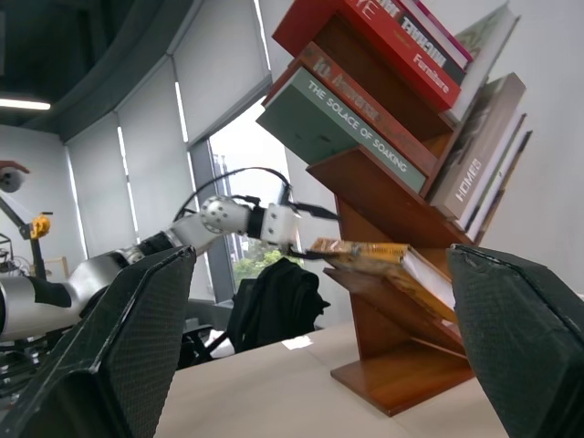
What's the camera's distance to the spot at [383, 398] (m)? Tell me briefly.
The spot at [383, 398] sits 0.448 metres from the camera.
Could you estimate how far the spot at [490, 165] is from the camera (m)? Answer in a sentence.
As far as I can tell, the spot at [490, 165] is 0.482 metres from the camera.
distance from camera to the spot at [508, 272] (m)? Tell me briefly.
The scene depth at the spot at [508, 272] is 0.074 metres.
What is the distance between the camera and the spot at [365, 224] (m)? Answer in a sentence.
In camera coordinates, the spot at [365, 224] has a depth of 0.573 metres.
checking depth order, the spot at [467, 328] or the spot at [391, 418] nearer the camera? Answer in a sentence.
Between the spot at [467, 328] and the spot at [391, 418], the one closer to the camera is the spot at [467, 328].
